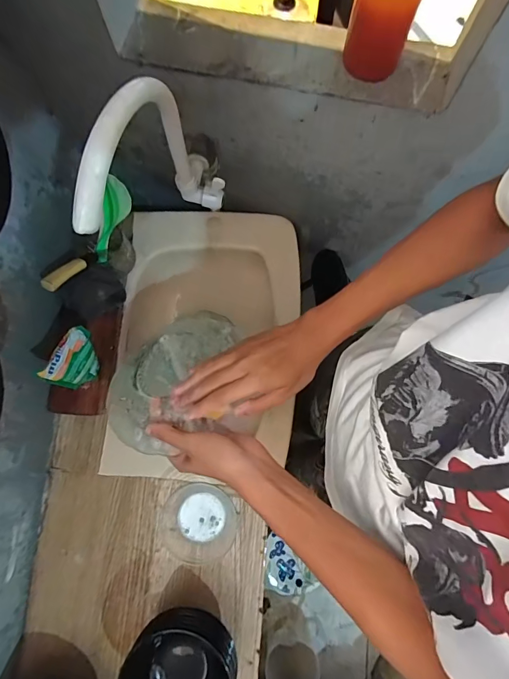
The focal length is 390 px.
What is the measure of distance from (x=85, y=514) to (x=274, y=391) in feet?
1.476

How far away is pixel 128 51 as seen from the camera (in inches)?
18.68

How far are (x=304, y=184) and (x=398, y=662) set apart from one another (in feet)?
2.087

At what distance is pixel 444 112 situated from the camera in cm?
45.8

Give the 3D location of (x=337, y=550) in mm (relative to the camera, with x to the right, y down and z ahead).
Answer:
(83, 210, 384)

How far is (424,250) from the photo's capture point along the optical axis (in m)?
0.409

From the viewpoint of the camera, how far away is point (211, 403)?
45.4 cm

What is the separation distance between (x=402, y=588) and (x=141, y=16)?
2.348 ft

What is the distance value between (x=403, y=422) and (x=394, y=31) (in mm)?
421

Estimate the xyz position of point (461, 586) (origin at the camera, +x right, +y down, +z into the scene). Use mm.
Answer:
(162, 192, 301)

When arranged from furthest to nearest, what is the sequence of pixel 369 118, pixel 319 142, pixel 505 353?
pixel 319 142 > pixel 369 118 > pixel 505 353

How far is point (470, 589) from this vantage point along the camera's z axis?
0.953 ft

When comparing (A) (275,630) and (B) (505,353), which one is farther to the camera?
(A) (275,630)

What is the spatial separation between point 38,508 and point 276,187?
69.9 centimetres

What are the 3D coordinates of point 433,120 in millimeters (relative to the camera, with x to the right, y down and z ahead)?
(219, -268, 473)

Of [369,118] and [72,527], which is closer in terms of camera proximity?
[369,118]

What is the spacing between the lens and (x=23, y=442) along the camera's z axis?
1.972 ft

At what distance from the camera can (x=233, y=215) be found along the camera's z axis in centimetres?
76.7

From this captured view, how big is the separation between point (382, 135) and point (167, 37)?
0.303 metres

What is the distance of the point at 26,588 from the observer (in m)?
0.646

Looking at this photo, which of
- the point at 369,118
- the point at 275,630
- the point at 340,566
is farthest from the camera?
the point at 275,630

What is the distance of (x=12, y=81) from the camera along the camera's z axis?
550 millimetres

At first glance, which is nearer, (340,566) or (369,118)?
(340,566)
